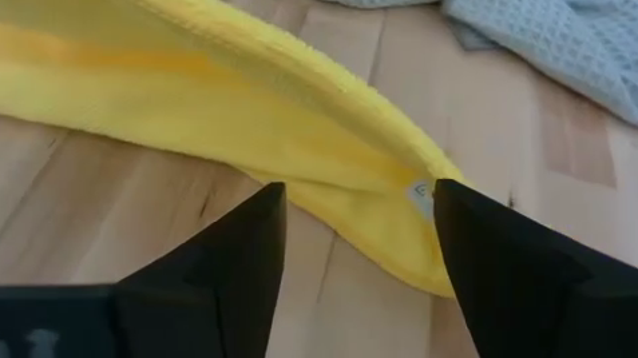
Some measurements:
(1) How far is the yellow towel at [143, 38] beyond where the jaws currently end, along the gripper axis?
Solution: 65 millimetres
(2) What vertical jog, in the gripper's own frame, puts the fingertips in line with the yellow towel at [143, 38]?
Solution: up by 31 millimetres
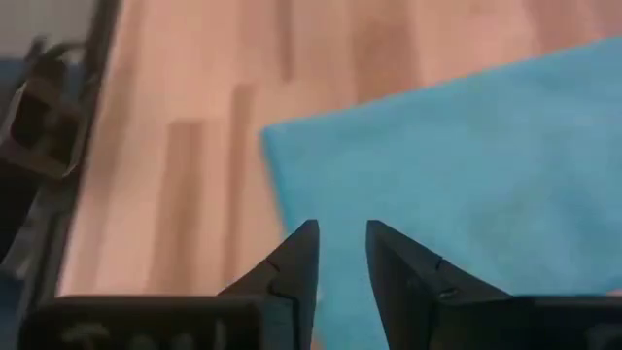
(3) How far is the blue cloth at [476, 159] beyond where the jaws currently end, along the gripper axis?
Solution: 90 millimetres
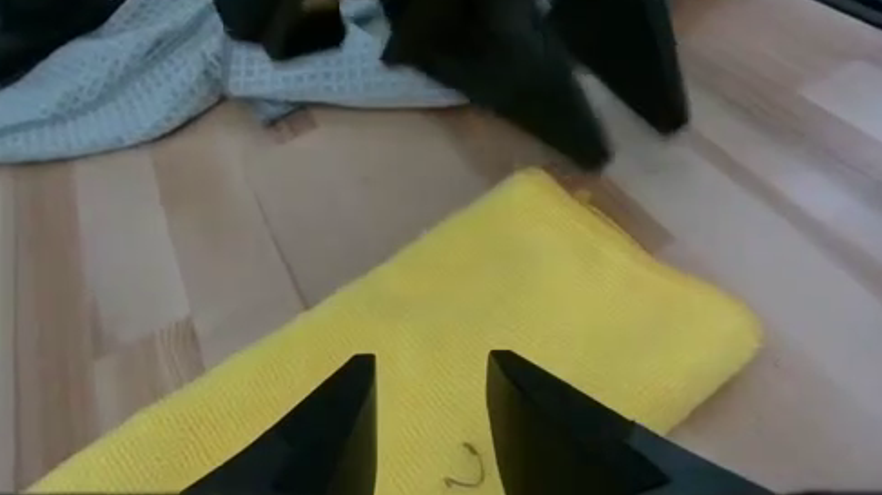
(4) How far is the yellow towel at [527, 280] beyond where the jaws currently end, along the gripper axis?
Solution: 95 millimetres
